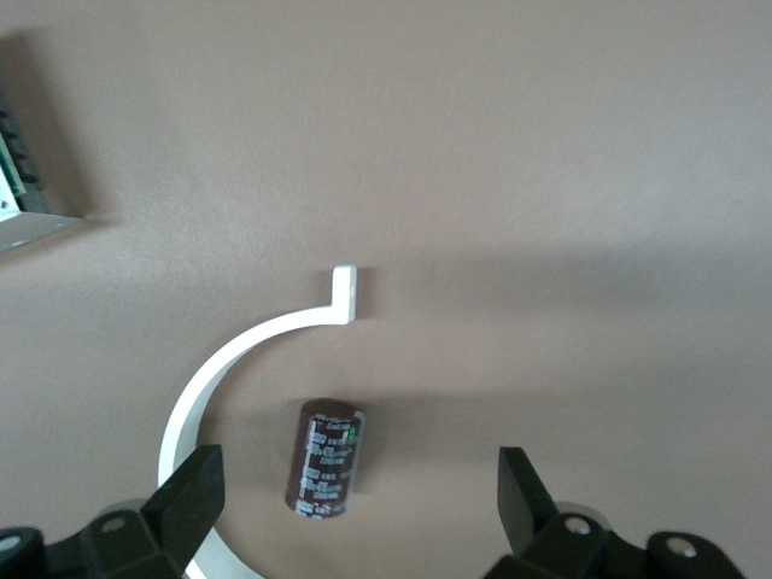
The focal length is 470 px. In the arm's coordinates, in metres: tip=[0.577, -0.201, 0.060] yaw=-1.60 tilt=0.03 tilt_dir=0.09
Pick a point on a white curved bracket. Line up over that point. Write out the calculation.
White curved bracket: at (215, 560)
Going straight down, the gripper lands at: (369, 412)
Offset right in the image: about -0.077 m
Offset up in the image: about -0.069 m
Image right, in the arm's axes = (cos(yaw), sin(yaw)) = (cos(-1.60), sin(-1.60)) = (-0.029, -1.000)
Image up, in the arm's axes = (-sin(yaw), cos(yaw)) = (1.000, -0.029)
Move = offset right * image right + offset up * image up = -0.077 * (-0.029, -1.000) + (-0.069) * (1.000, -0.029) = (-0.067, 0.079) m
New position = tip + move = (0.577, -0.201) + (-0.067, 0.079) = (0.510, -0.122) m
Distance to move = sqrt((-0.067)^2 + 0.079^2) = 0.104 m
Already lined up (within 0.02 m)? 0.104 >= 0.02, so no
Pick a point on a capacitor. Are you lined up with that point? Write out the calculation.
Capacitor: at (331, 425)
Going straight down, the gripper lands at: (369, 412)
Offset right in the image: about -0.016 m
Offset up in the image: about 0.002 m
Image right, in the arm's axes = (cos(yaw), sin(yaw)) = (cos(-1.60), sin(-1.60)) = (-0.029, -1.000)
Image up, in the arm's axes = (-sin(yaw), cos(yaw)) = (1.000, -0.029)
Move = offset right * image right + offset up * image up = -0.016 * (-0.029, -1.000) + 0.002 * (1.000, -0.029) = (0.002, 0.016) m
New position = tip + move = (0.577, -0.201) + (0.002, 0.016) = (0.579, -0.185) m
Distance to move = sqrt(0.002^2 + 0.016^2) = 0.016 m
Lined up (within 0.02 m)? 0.016 < 0.02, so yes
